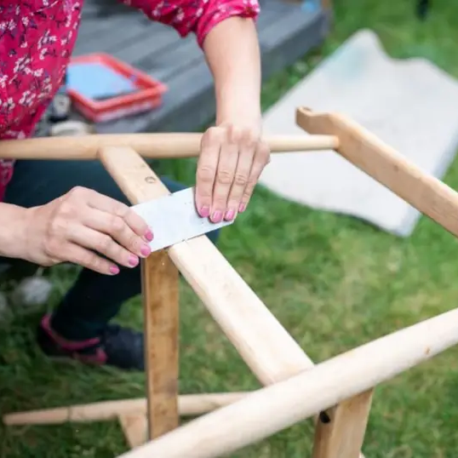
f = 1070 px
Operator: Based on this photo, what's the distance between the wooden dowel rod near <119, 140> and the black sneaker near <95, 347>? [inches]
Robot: 21.3 inches
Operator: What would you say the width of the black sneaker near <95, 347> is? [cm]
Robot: 7.8 centimeters
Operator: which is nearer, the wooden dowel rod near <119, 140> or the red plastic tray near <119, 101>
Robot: the wooden dowel rod
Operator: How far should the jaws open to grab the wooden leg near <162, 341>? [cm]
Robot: 4.2 centimeters
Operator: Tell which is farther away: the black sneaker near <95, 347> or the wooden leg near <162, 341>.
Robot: the black sneaker
